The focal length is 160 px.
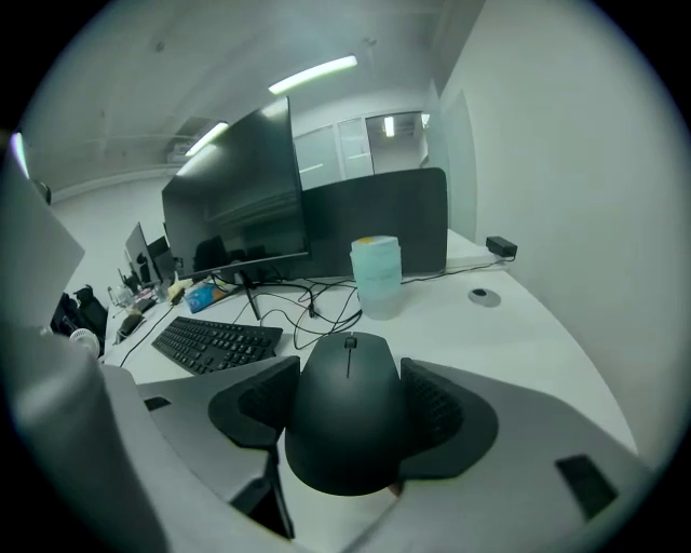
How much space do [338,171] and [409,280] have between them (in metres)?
3.246

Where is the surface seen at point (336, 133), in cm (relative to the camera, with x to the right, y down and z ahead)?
(-23.9, -278.5, 254.7)

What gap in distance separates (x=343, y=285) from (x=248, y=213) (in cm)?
31.2

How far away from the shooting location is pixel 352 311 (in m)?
0.338

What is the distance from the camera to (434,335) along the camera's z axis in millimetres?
240

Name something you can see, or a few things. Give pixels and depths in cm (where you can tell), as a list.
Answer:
- mouse (349, 416)
- keyboard (215, 344): 25.1 cm

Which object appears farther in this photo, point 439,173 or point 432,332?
point 439,173

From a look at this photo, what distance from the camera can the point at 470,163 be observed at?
5.075 ft

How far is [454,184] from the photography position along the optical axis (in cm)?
184.4

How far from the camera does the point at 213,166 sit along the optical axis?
12.60 inches

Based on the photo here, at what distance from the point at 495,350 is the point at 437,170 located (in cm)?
37.0

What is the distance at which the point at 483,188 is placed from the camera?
1448 millimetres

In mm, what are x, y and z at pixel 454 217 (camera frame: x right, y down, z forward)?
(1518, -869, 2048)

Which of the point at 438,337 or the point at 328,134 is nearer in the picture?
the point at 438,337

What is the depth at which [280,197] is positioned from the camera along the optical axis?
0.325 meters

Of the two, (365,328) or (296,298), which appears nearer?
(365,328)

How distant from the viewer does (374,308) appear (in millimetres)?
297

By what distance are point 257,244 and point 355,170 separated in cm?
314.6
